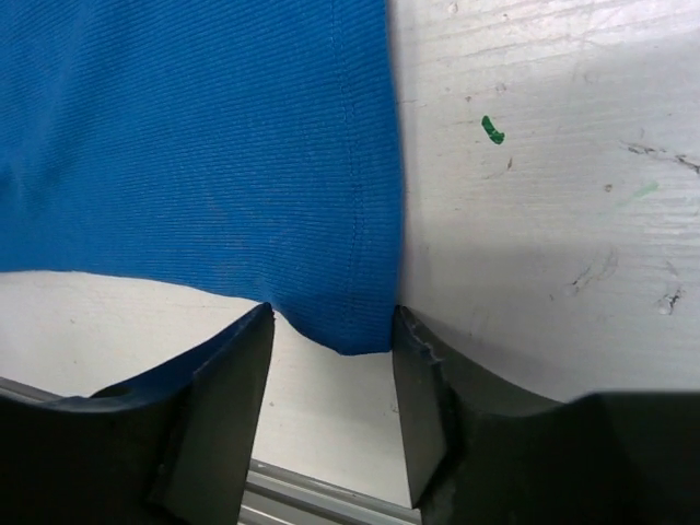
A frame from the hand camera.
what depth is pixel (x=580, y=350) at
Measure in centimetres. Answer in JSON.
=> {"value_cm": 12.4}
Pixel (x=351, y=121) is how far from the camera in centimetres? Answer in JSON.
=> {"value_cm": 13.0}
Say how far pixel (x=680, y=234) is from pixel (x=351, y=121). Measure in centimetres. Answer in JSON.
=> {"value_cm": 9.2}
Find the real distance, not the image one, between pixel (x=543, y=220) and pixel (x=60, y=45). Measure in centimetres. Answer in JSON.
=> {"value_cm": 19.9}
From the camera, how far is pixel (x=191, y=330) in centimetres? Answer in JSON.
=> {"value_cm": 20.9}
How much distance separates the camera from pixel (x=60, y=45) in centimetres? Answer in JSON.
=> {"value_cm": 17.5}
